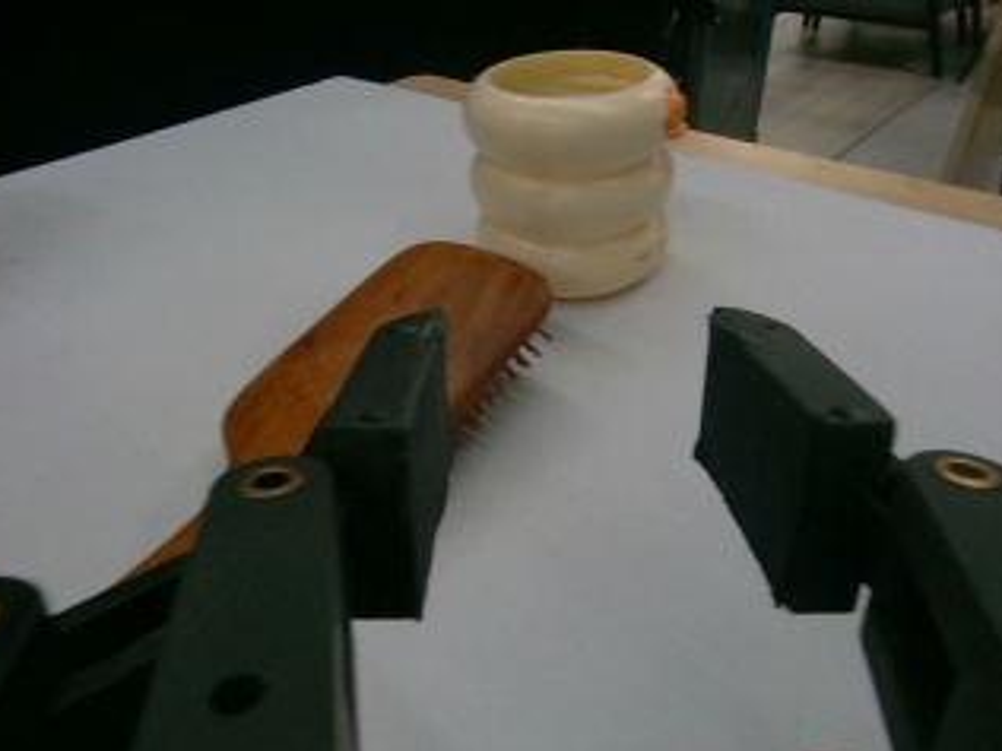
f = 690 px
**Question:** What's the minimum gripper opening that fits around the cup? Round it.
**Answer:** Approximately 10 cm.

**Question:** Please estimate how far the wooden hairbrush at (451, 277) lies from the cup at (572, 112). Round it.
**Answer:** Best guess: 9 cm.

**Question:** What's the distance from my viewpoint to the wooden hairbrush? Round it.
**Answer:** It's about 27 cm away.

